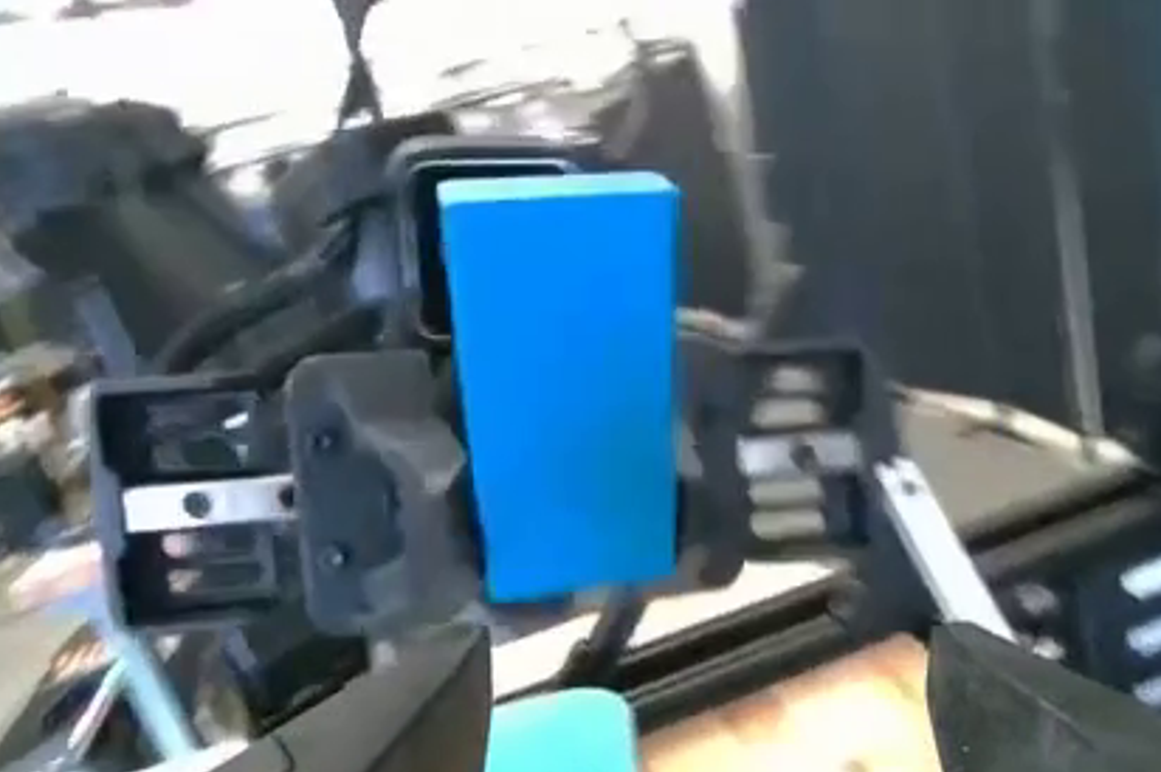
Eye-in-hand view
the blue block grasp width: 3 cm
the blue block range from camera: 12 cm
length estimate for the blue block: 6 cm
